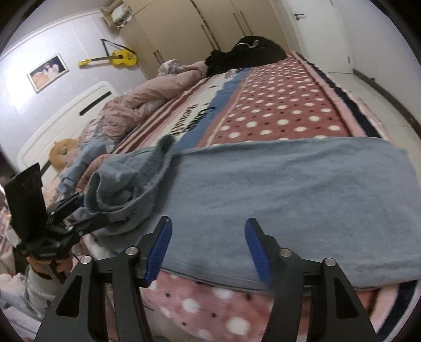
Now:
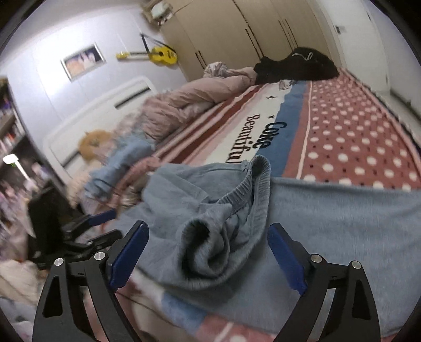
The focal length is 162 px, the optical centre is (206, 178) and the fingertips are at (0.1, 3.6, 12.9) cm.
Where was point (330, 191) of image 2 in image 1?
[224, 151]
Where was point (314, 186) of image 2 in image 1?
[209, 149]
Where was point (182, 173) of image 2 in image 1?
[120, 159]
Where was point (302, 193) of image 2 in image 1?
[202, 157]
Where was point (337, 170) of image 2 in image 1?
[242, 135]
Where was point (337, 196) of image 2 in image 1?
[229, 154]
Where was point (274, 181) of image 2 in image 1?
[183, 152]
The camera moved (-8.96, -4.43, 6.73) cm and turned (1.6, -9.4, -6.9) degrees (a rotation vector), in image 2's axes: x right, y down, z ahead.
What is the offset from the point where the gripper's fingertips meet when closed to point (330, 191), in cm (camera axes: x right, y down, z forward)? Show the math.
Same point in image 1: (224, 151)
Lens distortion: too large to triangulate
Depth ≈ 16.3 cm
Right of the camera ≈ 16.0 cm
Down from the camera ≈ 1.7 cm
Offset = (right, down, depth) - fingertips = (16.0, 1.7, 16.3) - (0.1, 3.6, 12.9) = (15.9, -1.9, 3.4) cm
Would the fingertips close on that exact spot? no
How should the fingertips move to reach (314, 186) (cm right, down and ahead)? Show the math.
Same point in image 1: (209, 149)
Lens distortion: too large to triangulate
Depth ≈ 18.5 cm
Right of the camera ≈ 14.8 cm
Down from the camera ≈ 1.0 cm
Offset = (right, down, depth) - fingertips = (14.8, 1.0, 18.5) - (0.1, 3.6, 12.9) = (14.7, -2.6, 5.6) cm
Would the fingertips close on that exact spot? no
